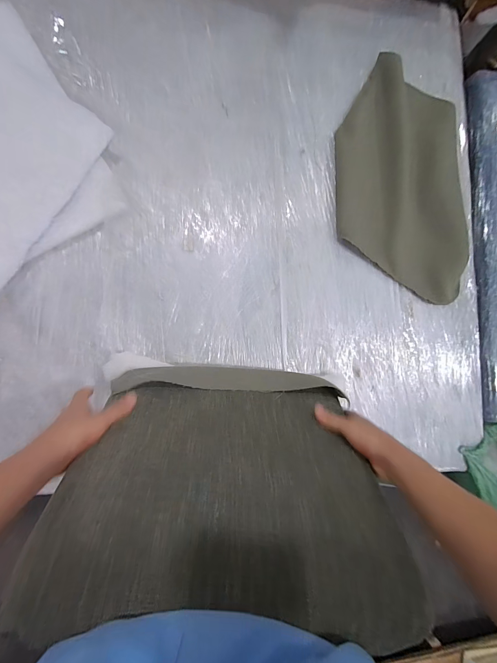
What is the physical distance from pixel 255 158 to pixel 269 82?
0.616ft

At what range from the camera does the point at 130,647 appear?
8.07 inches

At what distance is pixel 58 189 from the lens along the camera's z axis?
1.897ft

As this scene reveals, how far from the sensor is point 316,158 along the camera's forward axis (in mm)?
695

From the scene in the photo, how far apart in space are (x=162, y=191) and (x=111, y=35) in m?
0.369

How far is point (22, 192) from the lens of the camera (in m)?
0.564

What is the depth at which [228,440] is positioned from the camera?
1.465 feet

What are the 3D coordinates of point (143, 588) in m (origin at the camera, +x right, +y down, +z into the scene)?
(-0.098, 0.238, 0.277)

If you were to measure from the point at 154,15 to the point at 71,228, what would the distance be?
20.96 inches

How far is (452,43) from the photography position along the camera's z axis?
2.561 ft

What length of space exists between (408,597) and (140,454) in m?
0.339

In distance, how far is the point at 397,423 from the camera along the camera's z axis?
68.2 cm

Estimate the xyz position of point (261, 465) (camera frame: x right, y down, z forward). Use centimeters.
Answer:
(1.9, 18.6, 41.7)

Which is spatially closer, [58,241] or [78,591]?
[78,591]

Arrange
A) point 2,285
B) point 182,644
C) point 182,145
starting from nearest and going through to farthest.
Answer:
point 182,644
point 2,285
point 182,145

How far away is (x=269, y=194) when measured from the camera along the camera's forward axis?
67.8 cm

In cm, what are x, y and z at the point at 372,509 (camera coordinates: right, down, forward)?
(15.7, 22.7, 38.2)

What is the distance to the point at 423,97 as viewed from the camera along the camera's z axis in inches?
28.88

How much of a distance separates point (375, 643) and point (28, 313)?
71.8 centimetres

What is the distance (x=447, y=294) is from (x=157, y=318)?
2.192ft

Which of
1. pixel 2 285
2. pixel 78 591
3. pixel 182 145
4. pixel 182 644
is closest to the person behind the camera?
pixel 182 644

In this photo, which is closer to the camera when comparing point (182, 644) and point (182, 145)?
point (182, 644)
